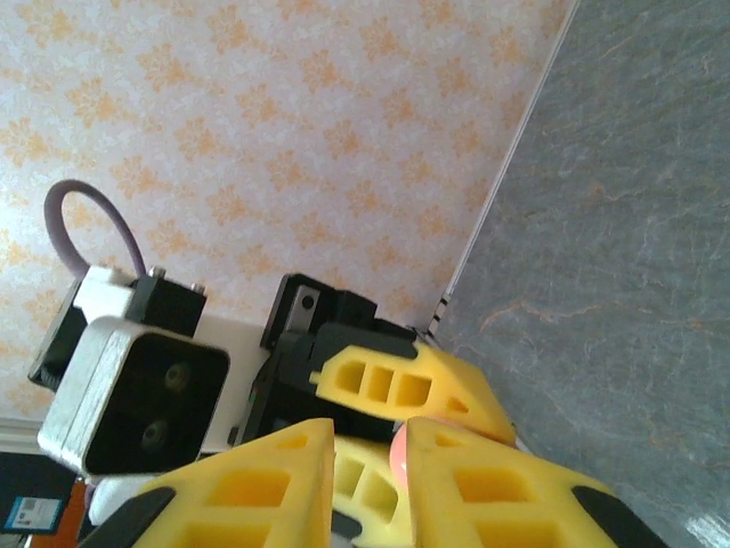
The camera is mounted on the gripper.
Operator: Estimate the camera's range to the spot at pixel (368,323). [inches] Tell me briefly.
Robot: Close to 7.8 inches.
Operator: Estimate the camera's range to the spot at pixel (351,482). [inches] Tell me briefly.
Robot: Close to 5.5 inches.
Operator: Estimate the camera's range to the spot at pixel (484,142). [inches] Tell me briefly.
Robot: Close to 28.0 inches.
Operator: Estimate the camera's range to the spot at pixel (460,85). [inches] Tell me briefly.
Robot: Close to 26.3 inches.
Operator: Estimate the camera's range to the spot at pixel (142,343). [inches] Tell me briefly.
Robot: Close to 4.8 inches.
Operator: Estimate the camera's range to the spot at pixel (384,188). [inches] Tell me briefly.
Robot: Close to 27.1 inches.
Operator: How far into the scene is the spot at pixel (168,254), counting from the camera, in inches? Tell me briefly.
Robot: Somewhere near 24.6 inches.
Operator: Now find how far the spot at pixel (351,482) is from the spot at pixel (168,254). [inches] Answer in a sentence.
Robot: The distance is about 22.3 inches.
